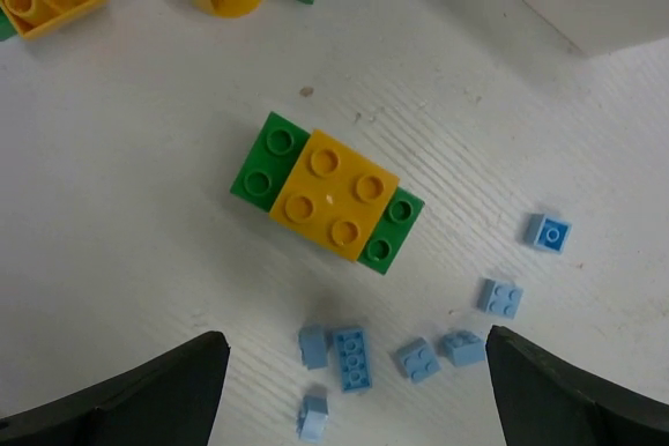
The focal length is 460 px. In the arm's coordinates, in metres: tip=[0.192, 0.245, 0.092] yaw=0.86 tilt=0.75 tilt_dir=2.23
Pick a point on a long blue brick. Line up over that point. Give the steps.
Long blue brick: at (350, 356)
Going straight down, the gripper lands at: (335, 300)
Error right in the picture: about 0.007 m
Error up in the picture: about -0.027 m
Picture right, in the arm's axes = (cos(yaw), sin(yaw)) = (cos(0.86), sin(0.86)) = (0.652, 0.758)
Picture up, in the arm's axes = (-sin(yaw), cos(yaw)) = (-0.758, 0.652)
Move = error right * picture right + error up * picture up = 0.007 * (0.652, 0.758) + (-0.027) * (-0.758, 0.652) = (0.025, -0.012) m
Target = tip + move = (0.192, 0.245) + (0.025, -0.012) = (0.217, 0.233) m
Length of the move = sqrt(0.025^2 + (-0.012)^2) = 0.028 m
Already lined up (within 0.02 m)? 0.028 >= 0.02, so no
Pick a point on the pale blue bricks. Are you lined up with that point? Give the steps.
Pale blue bricks: at (415, 359)
Going straight down, the gripper lands at: (335, 300)
Error right in the picture: about 0.037 m
Error up in the picture: about -0.030 m
Picture right, in the arm's axes = (cos(yaw), sin(yaw)) = (cos(0.86), sin(0.86)) = (0.652, 0.758)
Picture up, in the arm's axes = (-sin(yaw), cos(yaw)) = (-0.758, 0.652)
Move = error right * picture right + error up * picture up = 0.037 * (0.652, 0.758) + (-0.030) * (-0.758, 0.652) = (0.047, 0.008) m
Target = tip + move = (0.192, 0.245) + (0.047, 0.008) = (0.239, 0.253) m
Length of the move = sqrt(0.047^2 + 0.008^2) = 0.048 m
Lined up (within 0.02 m)? 0.048 >= 0.02, so no
